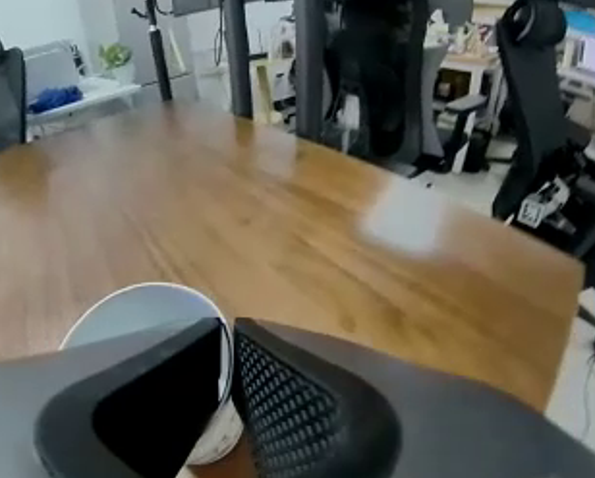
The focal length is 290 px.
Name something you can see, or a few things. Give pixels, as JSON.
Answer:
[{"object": "cup", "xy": [124, 324]}]

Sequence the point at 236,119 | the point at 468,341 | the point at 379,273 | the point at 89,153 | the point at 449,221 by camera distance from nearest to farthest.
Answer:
the point at 468,341 < the point at 379,273 < the point at 449,221 < the point at 89,153 < the point at 236,119

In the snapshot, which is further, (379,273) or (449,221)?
(449,221)

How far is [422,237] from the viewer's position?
29.1cm

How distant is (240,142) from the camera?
47.9 cm

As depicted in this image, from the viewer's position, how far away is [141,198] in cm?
33.0

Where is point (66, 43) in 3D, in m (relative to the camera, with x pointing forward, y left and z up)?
(0.722, 0.870, 0.736)

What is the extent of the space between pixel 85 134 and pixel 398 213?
687 millimetres

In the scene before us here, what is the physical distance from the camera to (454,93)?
2.529 meters

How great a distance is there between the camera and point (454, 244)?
282 millimetres

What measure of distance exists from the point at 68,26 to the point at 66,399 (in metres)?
2.172

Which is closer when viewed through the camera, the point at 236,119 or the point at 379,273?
the point at 379,273

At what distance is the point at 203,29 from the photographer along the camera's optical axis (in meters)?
1.650

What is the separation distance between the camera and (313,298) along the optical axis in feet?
0.756

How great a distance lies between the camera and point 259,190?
352 mm

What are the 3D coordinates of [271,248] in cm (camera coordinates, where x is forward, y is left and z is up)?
(27.3, 2.4, -0.9)

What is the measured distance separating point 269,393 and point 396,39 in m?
0.980

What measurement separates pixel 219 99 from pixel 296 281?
214.7 cm
